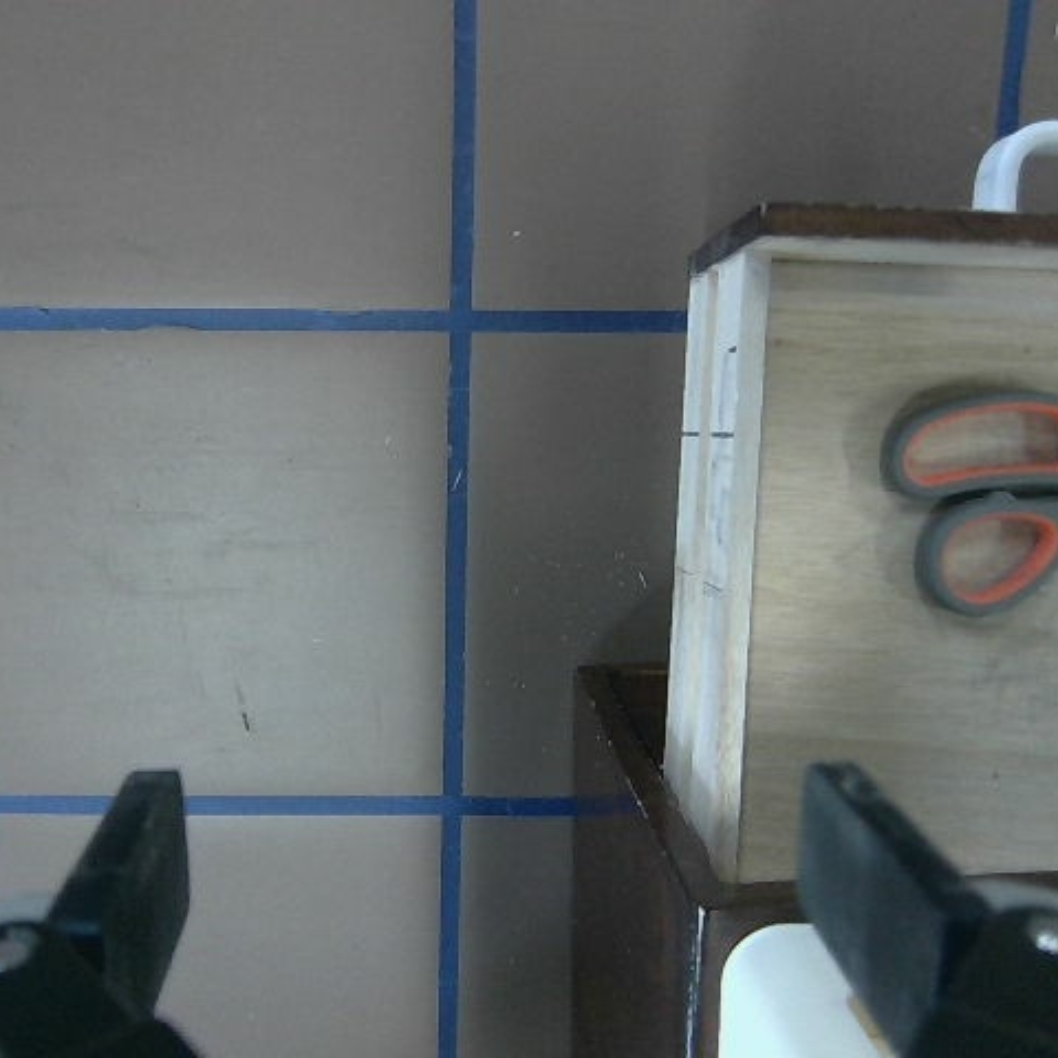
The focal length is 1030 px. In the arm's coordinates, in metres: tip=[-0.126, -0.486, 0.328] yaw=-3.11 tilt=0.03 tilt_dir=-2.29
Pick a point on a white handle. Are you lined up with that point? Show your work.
White handle: at (1050, 137)
Where the gripper would land: (445, 480)
Gap right in the image ≈ 0.186 m
Gap up in the image ≈ 0.123 m
Image right, in the arm's axes = (cos(yaw), sin(yaw)) = (cos(-3.11), sin(-3.11)) = (-1.000, -0.032)
Image up, in the arm's axes = (-sin(yaw), cos(yaw)) = (0.032, -1.000)
Move = gap right × image right + gap up × image up = 0.186 × (-1.000, -0.032) + 0.123 × (0.032, -1.000) = (-0.182, -0.129) m
Target = tip + move = (-0.126, -0.486) + (-0.182, -0.129) = (-0.308, -0.615) m
Distance to move = √((-0.182)² + (-0.129)²) = 0.223 m
Lined up (within 0.02 m)? 0.223 ≥ 0.02, so no
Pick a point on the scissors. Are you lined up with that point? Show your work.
Scissors: at (1010, 463)
Where the gripper would land: (445, 480)
Gap right in the image ≈ 0.200 m
Gap up in the image ≈ 0.018 m
Image right, in the arm's axes = (cos(yaw), sin(yaw)) = (cos(-3.11), sin(-3.11)) = (-1.000, -0.032)
Image up, in the arm's axes = (-sin(yaw), cos(yaw)) = (0.032, -1.000)
Move = gap right × image right + gap up × image up = 0.200 × (-1.000, -0.032) + 0.018 × (0.032, -1.000) = (-0.199, -0.024) m
Target = tip + move = (-0.126, -0.486) + (-0.199, -0.024) = (-0.325, -0.510) m
Distance to move = √((-0.199)² + (-0.024)²) = 0.200 m
Lined up (within 0.02 m)? 0.200 ≥ 0.02, so no
